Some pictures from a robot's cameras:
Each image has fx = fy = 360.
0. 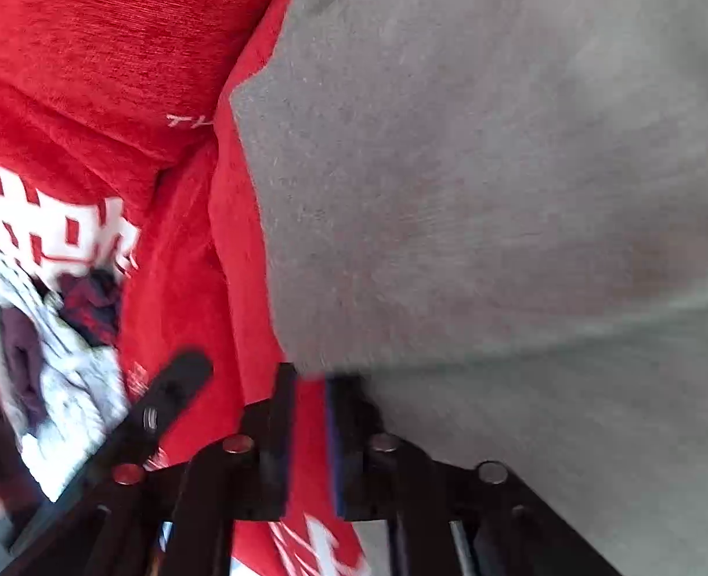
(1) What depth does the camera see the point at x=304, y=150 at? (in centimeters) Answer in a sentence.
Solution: The distance from the camera to the point at x=304, y=150 comes out to 13.5 cm.
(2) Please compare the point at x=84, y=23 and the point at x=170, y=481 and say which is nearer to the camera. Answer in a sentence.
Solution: Of the point at x=84, y=23 and the point at x=170, y=481, the lower depth value goes to the point at x=170, y=481.
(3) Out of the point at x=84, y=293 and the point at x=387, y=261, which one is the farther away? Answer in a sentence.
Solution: Between the point at x=84, y=293 and the point at x=387, y=261, the object deeper in the scene is the point at x=84, y=293.
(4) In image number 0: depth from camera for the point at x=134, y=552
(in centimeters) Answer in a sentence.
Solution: The point at x=134, y=552 has a depth from the camera of 4.2 cm.
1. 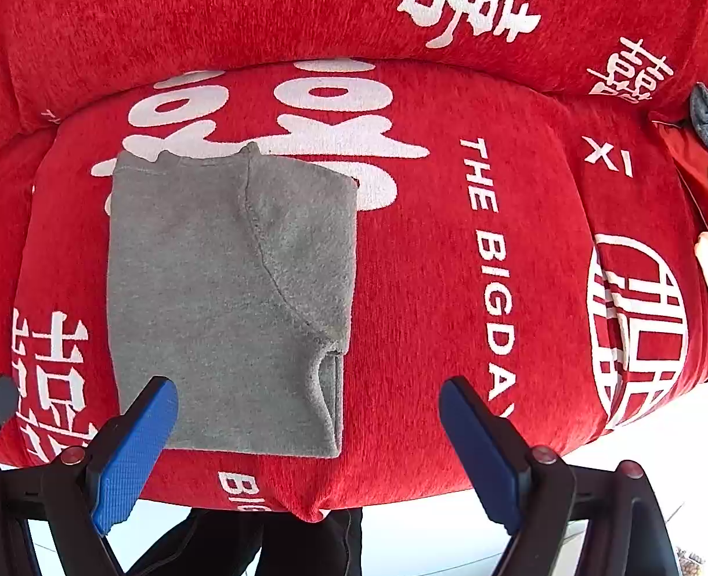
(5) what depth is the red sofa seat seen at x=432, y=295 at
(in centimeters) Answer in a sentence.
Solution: The image puts the red sofa seat seen at x=432, y=295 at a depth of 35.2 cm.
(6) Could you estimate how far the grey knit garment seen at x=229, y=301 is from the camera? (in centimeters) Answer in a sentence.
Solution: Along the camera's viewing axis, the grey knit garment seen at x=229, y=301 is 28.3 cm out.
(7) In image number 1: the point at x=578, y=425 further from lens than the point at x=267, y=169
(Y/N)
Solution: Y
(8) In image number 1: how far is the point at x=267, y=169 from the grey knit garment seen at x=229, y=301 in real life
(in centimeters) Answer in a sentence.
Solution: The vector from the grey knit garment seen at x=229, y=301 to the point at x=267, y=169 has a length of 12.9 cm.
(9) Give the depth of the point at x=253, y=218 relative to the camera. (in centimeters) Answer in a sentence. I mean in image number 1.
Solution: The point at x=253, y=218 is at a depth of 29.2 cm.
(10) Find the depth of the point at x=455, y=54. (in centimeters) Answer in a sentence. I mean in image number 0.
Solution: The range from the camera to the point at x=455, y=54 is 8.6 cm.
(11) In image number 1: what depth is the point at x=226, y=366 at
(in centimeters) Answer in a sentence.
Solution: The distance from the camera to the point at x=226, y=366 comes out to 27.7 cm.
